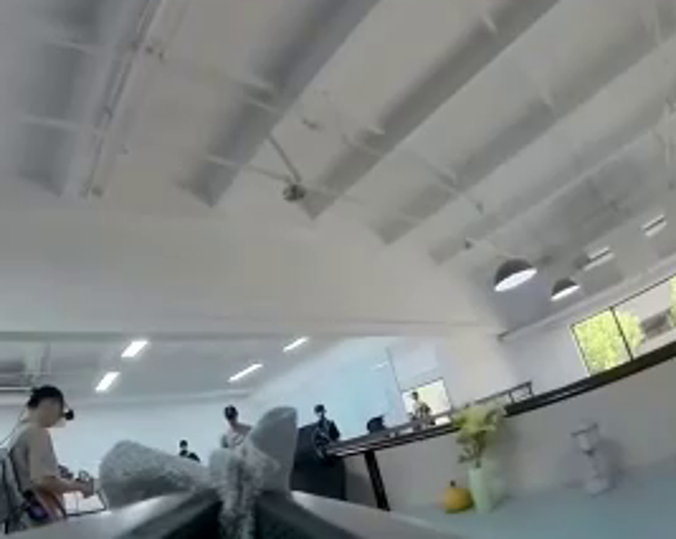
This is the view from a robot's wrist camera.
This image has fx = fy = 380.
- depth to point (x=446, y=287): 242.9 inches
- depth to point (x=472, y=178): 192.3 inches
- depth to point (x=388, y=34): 115.5 inches
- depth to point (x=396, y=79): 135.2 inches
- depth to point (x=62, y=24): 65.8 inches
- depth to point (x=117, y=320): 96.7 inches
